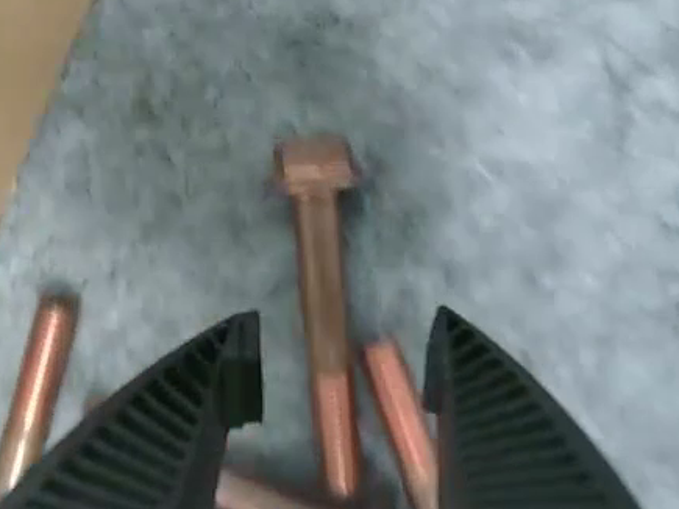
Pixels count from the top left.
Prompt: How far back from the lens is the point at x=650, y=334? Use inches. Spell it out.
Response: Six inches.

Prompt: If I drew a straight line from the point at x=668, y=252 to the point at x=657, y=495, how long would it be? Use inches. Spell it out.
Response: Two inches.

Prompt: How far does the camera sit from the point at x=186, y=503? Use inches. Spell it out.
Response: Four inches.

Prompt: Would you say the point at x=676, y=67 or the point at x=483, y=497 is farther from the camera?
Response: The point at x=676, y=67.

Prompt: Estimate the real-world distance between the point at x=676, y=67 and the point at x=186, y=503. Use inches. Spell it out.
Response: Five inches.

